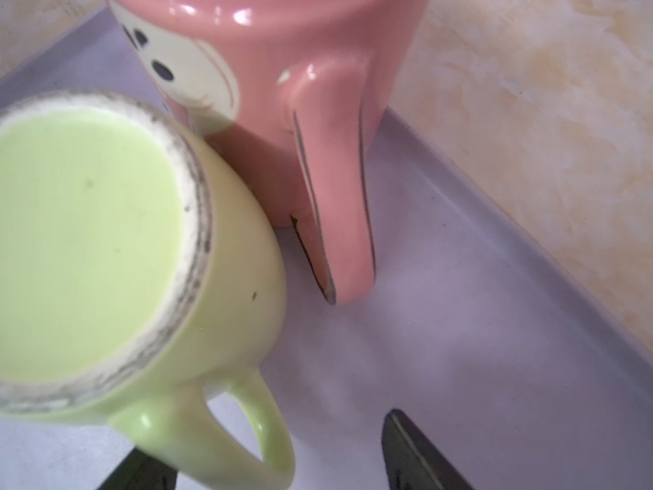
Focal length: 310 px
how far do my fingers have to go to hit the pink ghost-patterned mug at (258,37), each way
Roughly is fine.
left 1cm, up 10cm and forward 1cm
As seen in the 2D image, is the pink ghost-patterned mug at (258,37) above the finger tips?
yes
